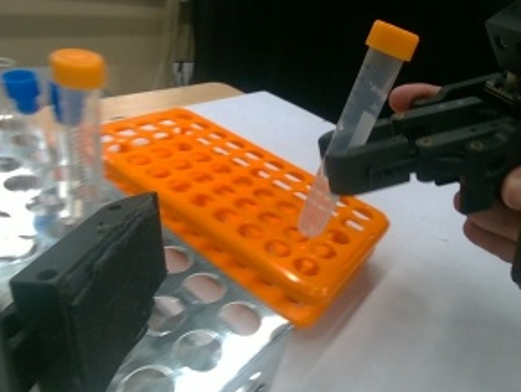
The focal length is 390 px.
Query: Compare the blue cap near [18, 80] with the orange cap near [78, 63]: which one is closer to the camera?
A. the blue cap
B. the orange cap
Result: B. the orange cap
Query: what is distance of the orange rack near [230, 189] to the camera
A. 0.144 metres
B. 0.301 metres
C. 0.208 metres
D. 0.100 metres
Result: B. 0.301 metres
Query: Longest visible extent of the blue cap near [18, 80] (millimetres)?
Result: 20 millimetres
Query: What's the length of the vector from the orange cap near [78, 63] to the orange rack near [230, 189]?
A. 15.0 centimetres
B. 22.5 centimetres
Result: A. 15.0 centimetres
